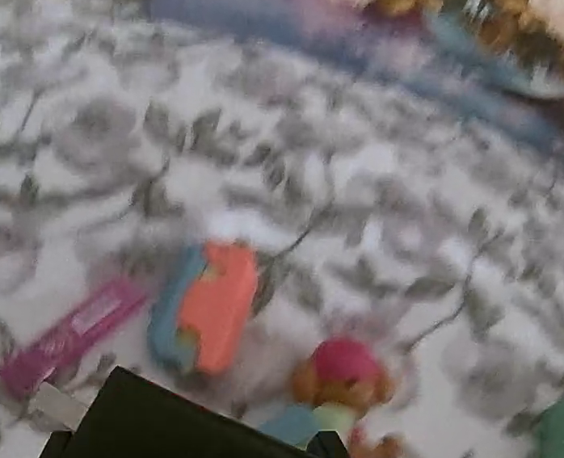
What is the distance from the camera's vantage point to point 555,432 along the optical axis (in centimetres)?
24.8

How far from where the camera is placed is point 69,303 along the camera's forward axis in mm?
229

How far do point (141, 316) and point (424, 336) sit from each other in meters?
0.16

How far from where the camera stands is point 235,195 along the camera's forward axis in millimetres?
302

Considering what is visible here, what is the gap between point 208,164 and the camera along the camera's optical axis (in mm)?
313

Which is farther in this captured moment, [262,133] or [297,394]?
[262,133]

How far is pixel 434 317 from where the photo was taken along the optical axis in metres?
0.29

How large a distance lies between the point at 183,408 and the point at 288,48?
0.39 meters

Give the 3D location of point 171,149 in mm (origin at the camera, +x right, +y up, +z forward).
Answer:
(-69, 53, 313)

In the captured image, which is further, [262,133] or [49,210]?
[262,133]

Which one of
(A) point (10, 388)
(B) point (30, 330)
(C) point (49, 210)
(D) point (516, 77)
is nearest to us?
(A) point (10, 388)

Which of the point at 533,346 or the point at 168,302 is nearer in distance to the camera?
the point at 168,302

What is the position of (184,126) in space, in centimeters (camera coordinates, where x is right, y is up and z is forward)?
(-6.4, 7.1, 33.0)

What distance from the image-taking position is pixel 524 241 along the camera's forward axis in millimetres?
358

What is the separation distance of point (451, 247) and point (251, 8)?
0.26m

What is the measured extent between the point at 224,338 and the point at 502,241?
23.6cm

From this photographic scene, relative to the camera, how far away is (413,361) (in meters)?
0.26

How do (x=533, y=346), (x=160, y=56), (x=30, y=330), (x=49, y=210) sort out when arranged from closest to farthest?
(x=30, y=330)
(x=49, y=210)
(x=533, y=346)
(x=160, y=56)

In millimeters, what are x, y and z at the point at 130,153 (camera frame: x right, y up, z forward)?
(-94, 50, 303)

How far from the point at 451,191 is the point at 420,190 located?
0.03 m

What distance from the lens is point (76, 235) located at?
0.812ft

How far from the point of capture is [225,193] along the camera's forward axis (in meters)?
0.30

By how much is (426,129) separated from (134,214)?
25.9 cm
